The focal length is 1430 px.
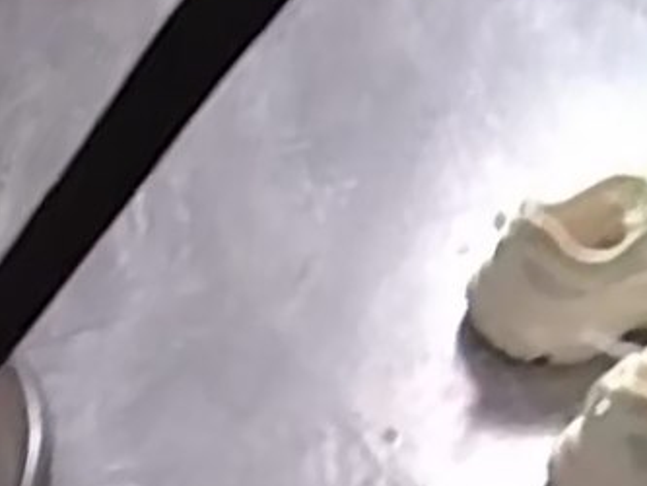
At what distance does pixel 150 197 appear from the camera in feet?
3.819

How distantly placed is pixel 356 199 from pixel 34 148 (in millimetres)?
326

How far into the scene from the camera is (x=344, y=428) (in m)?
0.998

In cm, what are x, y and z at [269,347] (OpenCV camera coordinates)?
(-4.1, 7.8, 108.3)

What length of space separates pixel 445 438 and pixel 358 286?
0.169 meters

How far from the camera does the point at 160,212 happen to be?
117.2 cm

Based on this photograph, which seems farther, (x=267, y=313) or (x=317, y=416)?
(x=267, y=313)

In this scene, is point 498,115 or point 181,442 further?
point 498,115

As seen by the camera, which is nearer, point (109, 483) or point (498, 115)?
point (109, 483)

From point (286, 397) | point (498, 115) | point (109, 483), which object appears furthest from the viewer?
point (498, 115)

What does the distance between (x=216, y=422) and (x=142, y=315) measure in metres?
0.122

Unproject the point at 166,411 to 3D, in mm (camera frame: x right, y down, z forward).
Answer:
(-112, 121, 1019)

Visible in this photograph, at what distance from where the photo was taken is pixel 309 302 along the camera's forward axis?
3.689 ft

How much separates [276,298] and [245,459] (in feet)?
0.571

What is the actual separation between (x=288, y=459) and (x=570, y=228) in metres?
0.260

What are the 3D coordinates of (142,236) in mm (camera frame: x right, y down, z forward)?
(-145, -6, 1149)

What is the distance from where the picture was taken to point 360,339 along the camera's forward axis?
3.564 ft

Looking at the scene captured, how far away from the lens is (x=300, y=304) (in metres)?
1.113

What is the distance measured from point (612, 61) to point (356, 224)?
1.157 ft

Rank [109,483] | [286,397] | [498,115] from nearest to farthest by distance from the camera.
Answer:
[109,483], [286,397], [498,115]

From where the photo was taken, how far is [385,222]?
1214 mm

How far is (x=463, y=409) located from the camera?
1.026 m

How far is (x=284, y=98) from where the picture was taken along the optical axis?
4.563ft
